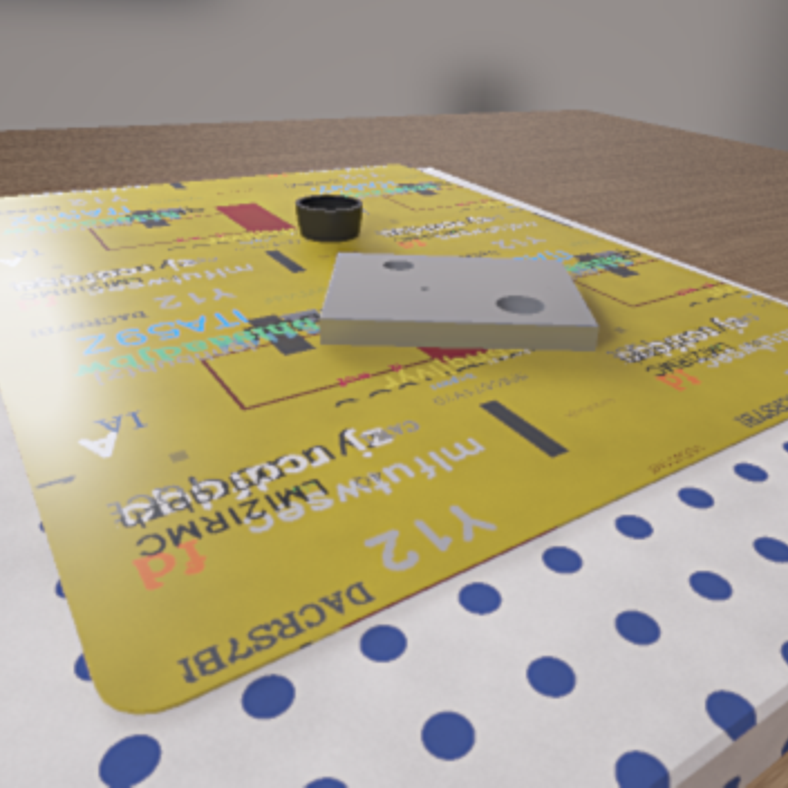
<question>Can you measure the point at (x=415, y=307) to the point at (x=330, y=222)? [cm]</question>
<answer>13.3 centimeters</answer>
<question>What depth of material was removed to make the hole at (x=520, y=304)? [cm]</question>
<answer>0.6 centimeters</answer>
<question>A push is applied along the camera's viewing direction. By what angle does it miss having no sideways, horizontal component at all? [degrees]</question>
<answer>61°</answer>
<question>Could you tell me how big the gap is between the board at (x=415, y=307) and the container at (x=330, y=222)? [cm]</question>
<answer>5.2 centimeters</answer>
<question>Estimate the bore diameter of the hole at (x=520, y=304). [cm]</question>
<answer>2.2 centimeters</answer>
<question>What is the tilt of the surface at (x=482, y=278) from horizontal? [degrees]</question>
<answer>0°</answer>
